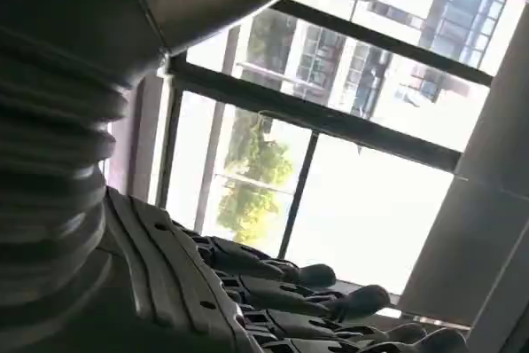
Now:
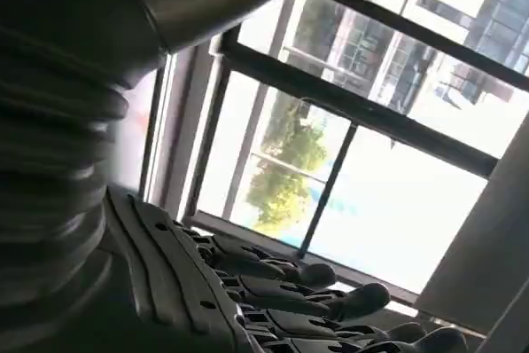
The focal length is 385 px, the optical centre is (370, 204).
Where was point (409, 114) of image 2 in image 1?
[372, 119]
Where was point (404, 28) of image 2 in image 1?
[357, 34]
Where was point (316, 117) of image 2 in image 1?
[280, 131]
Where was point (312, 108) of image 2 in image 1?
[274, 122]
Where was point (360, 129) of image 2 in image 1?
[322, 137]
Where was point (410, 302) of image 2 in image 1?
[392, 303]
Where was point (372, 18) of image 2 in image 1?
[325, 27]
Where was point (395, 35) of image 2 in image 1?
[349, 41]
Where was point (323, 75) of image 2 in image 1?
[282, 88]
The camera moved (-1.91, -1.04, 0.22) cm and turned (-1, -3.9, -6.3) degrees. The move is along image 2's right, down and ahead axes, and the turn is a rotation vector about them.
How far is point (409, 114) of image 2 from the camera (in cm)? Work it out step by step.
Match in image 1: (372, 119)
Lens distortion: small
Corrected for the turn = (372, 119) rotated by (1, 3.9, 6.3) degrees = (408, 114)
Shift in x = 408 − 409 = -1 px, too small to triangulate
Depth ≈ 265.3 cm
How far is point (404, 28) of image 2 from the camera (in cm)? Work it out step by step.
Match in image 1: (357, 34)
Lens distortion: small
Corrected for the turn = (357, 34) rotated by (1, 3.9, 6.3) degrees = (402, 27)
Shift in x = 402 − 404 = -2 px, too small to triangulate
Depth ≈ 243.8 cm
